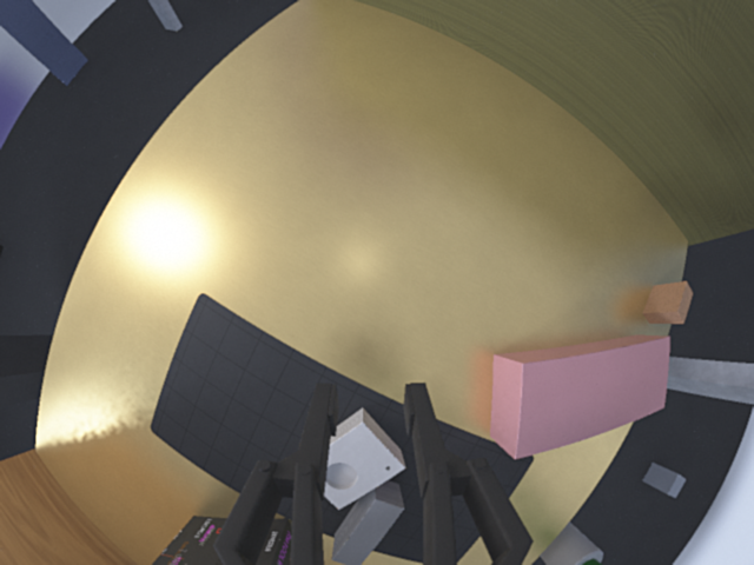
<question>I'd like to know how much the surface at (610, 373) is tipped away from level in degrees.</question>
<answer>0 deg</answer>
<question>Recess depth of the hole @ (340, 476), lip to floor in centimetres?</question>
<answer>1.0 cm</answer>
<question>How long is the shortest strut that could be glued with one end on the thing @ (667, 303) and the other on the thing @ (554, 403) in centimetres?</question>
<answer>3.4 cm</answer>
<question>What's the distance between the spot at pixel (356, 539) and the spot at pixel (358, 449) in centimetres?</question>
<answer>11.3 cm</answer>
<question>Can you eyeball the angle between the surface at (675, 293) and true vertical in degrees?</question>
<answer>1 deg</answer>
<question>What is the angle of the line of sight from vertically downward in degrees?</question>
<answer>6 deg</answer>
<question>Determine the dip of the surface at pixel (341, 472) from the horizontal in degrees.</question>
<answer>0 deg</answer>
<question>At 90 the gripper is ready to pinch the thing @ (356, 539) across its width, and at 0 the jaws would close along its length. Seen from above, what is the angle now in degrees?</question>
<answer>63 deg</answer>
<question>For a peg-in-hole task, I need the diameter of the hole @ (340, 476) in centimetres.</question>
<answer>3.3 cm</answer>
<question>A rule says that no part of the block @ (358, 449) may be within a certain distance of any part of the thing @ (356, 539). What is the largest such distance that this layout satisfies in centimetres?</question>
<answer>0.7 cm</answer>
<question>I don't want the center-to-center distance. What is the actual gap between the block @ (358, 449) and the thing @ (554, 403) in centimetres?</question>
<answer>10.4 cm</answer>
